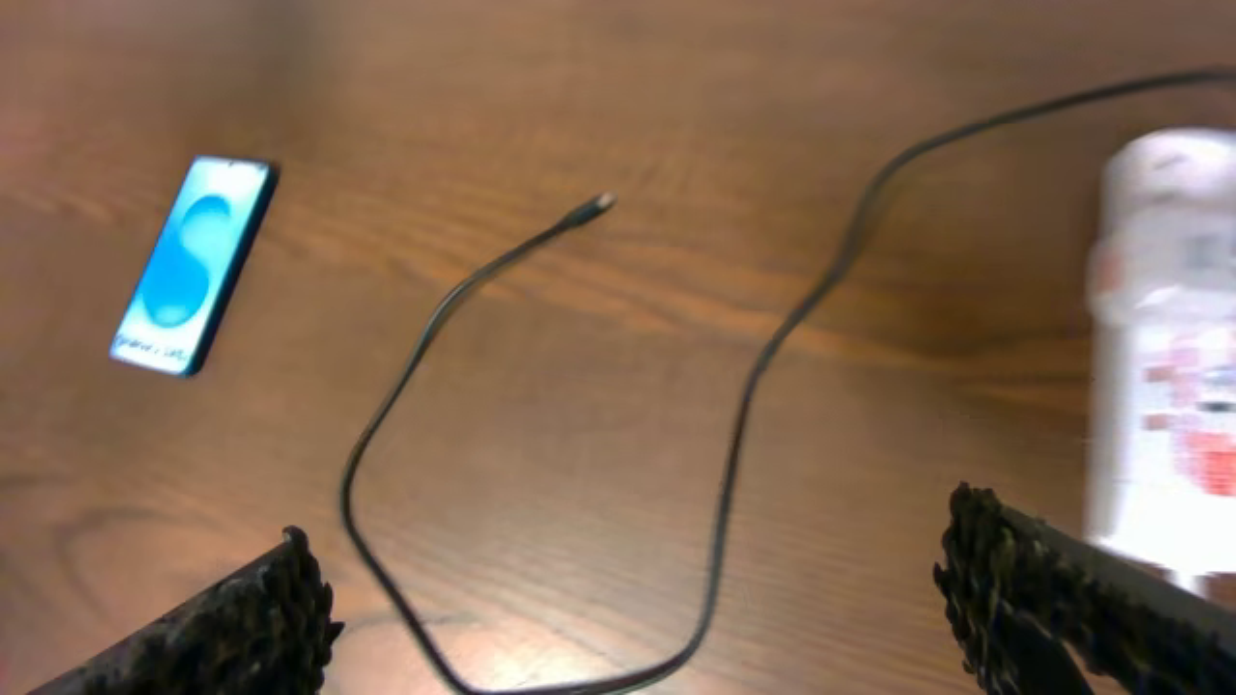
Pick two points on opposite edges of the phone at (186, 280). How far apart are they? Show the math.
True span: about 15.6 cm
Endpoints: (151, 367), (236, 160)
Span in the image = sqrt((236 - 151)^2 + (367 - 160)^2) = 224 px
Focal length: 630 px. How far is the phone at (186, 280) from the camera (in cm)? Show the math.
Depth = focal length * true span / span in the image = 630 * 15.6 / 224 = 43.9 cm
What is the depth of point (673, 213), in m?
0.376
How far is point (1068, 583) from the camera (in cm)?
6.8
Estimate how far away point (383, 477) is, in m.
0.369
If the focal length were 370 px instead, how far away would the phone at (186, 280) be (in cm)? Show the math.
Depth = focal length * true span / span in the image = 370 * 15.6 / 224 = 25.8 cm
